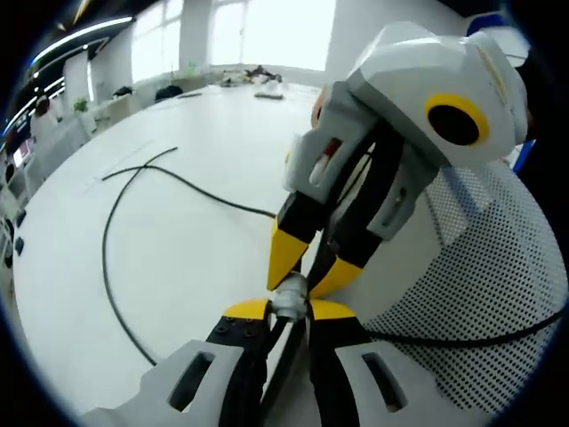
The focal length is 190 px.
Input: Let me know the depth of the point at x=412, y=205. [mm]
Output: 99mm
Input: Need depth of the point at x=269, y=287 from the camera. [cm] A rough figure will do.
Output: 12cm
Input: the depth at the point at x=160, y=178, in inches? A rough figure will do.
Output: 13in
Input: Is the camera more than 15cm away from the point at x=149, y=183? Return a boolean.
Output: true
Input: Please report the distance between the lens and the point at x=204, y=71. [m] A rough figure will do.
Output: 1.86m
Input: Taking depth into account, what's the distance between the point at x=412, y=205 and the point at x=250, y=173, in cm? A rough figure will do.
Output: 32cm
